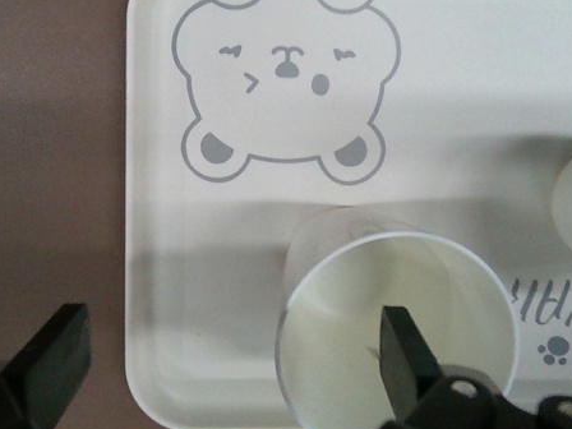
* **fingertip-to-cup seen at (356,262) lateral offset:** 5.3 centimeters right.
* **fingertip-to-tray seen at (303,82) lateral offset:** 2.7 centimeters right.
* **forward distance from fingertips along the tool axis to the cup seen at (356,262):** 7.0 centimeters.
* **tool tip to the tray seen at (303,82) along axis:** 7.0 centimeters.
